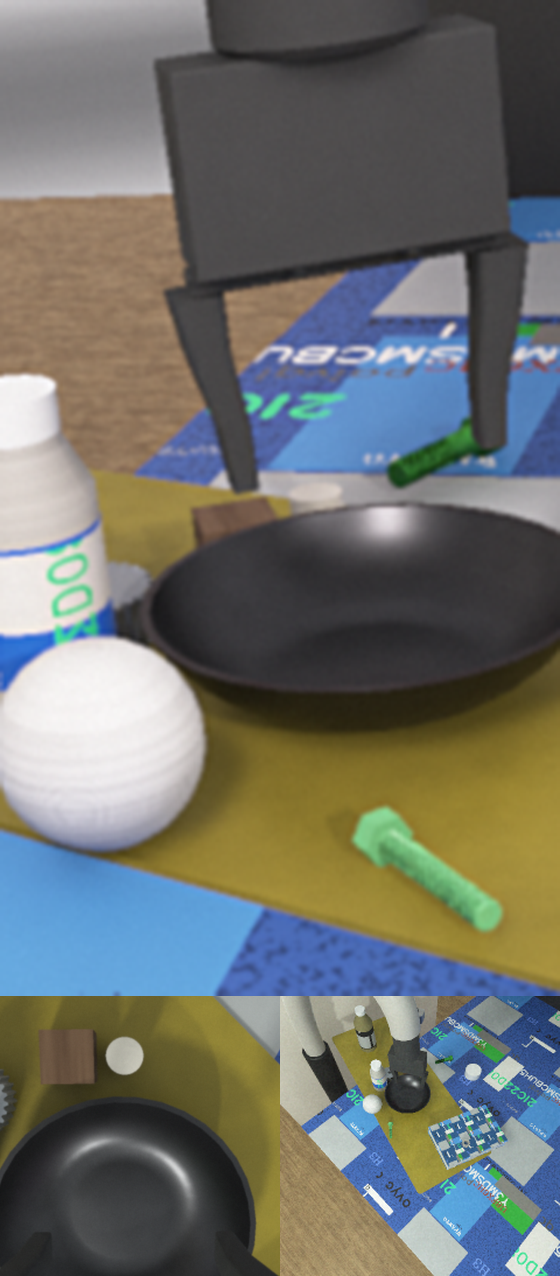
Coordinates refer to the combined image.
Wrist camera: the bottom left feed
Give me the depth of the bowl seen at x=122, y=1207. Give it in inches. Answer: 9.2 inches
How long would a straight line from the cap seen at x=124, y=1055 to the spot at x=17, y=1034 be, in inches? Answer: 2.7 inches
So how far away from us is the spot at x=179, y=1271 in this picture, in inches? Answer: 9.3 inches
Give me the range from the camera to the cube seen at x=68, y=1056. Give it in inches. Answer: 7.6 inches
